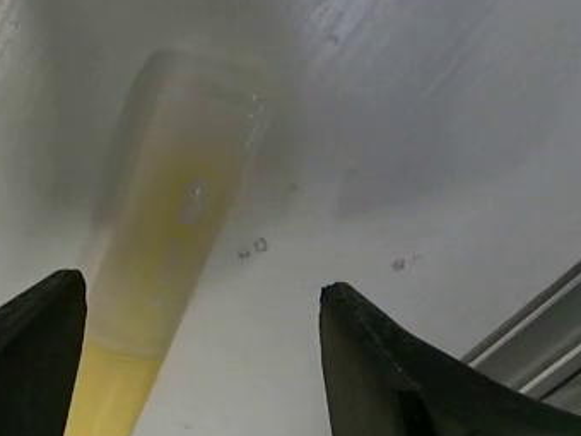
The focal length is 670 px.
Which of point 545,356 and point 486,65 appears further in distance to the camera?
point 545,356

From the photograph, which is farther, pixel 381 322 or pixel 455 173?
pixel 455 173

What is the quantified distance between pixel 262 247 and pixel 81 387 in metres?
0.061

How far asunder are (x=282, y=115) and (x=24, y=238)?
0.228ft

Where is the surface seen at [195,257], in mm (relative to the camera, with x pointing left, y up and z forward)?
(23, -9, 160)

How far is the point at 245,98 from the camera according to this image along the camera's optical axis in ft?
0.471

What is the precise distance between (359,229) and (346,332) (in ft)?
0.192

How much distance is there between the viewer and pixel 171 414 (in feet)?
0.695

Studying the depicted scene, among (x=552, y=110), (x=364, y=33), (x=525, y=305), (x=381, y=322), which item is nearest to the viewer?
(x=381, y=322)

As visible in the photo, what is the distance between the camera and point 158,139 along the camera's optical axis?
0.474ft

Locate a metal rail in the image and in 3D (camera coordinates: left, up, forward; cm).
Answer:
(568, 315), at (-8.3, -2.9, 21.0)

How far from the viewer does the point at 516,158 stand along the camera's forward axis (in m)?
0.167

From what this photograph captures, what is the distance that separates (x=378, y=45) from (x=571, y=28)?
41mm

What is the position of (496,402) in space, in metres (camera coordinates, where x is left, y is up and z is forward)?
(-0.025, -0.022, 0.083)

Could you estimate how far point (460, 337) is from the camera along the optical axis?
208 mm

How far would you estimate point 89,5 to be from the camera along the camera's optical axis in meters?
0.126

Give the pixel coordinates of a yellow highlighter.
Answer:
(159, 245)

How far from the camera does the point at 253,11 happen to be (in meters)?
0.132

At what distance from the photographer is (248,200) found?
16.2 cm
